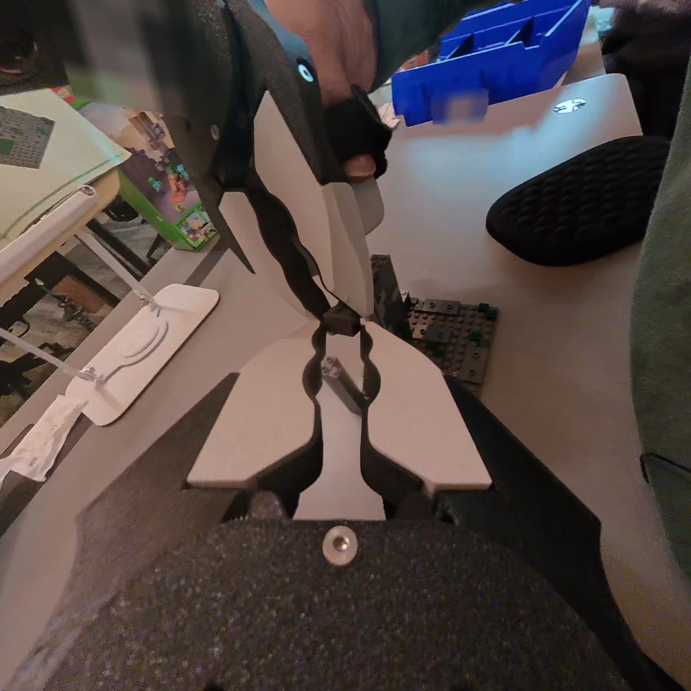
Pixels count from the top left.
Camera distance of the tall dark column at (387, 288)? Roughly 24.1 cm.
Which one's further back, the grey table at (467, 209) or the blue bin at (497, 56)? The blue bin.
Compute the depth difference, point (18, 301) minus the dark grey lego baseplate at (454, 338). Roughly 99.7 cm.
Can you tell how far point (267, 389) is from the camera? Roughly 8.7 cm.
